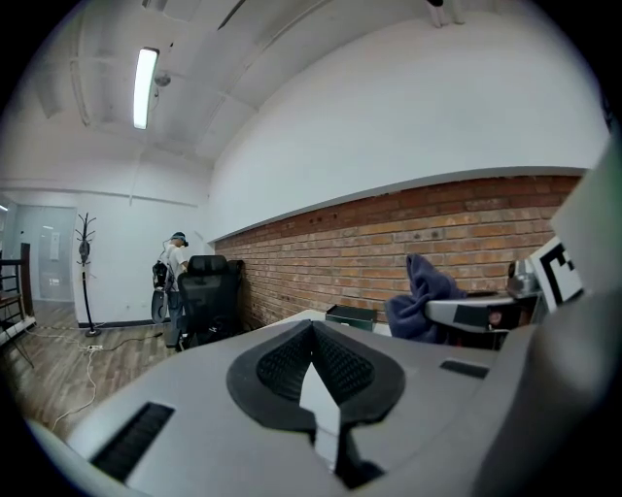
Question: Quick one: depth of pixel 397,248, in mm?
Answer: It's 677 mm away.

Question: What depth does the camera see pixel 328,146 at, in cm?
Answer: Roughly 78.9 cm from the viewpoint.

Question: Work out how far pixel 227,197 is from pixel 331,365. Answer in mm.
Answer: Somewhere around 2199 mm.

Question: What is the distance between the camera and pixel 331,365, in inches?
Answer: It's roughly 3.2 in from the lens.

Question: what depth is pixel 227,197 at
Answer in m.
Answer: Depth: 1.795 m.

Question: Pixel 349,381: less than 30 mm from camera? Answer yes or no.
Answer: No.

